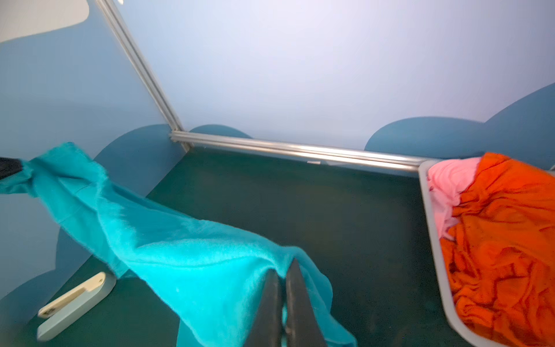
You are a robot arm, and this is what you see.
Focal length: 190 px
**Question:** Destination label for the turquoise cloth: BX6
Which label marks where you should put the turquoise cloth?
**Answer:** The turquoise cloth should go to BX6.

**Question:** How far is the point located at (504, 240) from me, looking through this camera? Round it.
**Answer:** 34 cm

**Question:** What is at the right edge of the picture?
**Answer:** A light-coloured bin of fabric

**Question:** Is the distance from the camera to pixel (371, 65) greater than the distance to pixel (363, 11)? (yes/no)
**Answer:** yes

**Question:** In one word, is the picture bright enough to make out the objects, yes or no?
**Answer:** Yes

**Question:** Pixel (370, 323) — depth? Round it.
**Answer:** 38 cm

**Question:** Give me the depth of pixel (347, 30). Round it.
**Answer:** 42 cm

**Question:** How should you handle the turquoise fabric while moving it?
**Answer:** Grip firmly, avoid snagging it

